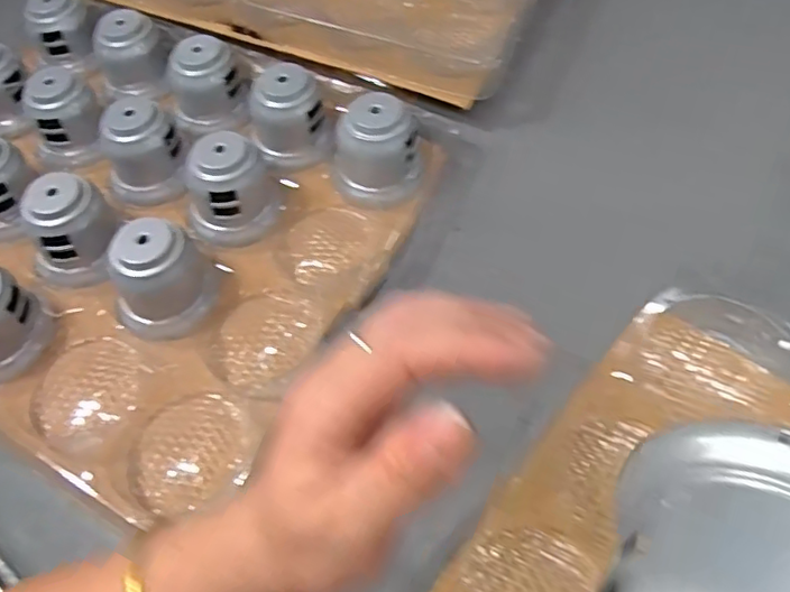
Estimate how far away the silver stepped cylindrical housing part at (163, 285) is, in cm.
54.6
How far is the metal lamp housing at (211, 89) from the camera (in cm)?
67.4
